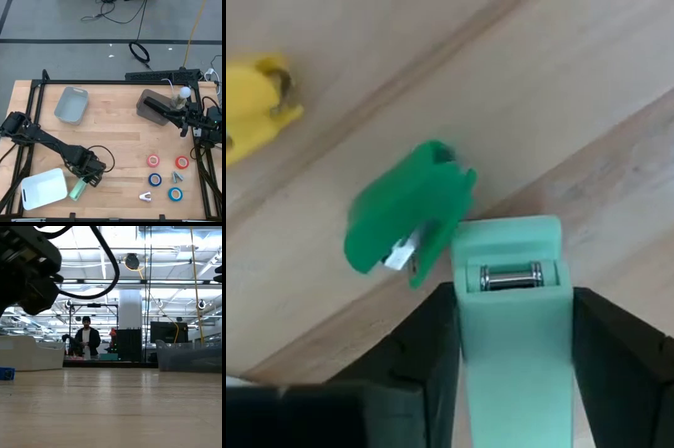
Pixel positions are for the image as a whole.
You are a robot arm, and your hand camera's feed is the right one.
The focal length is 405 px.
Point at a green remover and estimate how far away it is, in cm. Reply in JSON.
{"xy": [406, 224], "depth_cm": 10.3}
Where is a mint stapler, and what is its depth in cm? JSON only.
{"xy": [507, 317], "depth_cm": 9.5}
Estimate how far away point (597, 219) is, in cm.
13.2
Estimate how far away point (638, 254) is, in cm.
14.2
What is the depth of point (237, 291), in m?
0.128
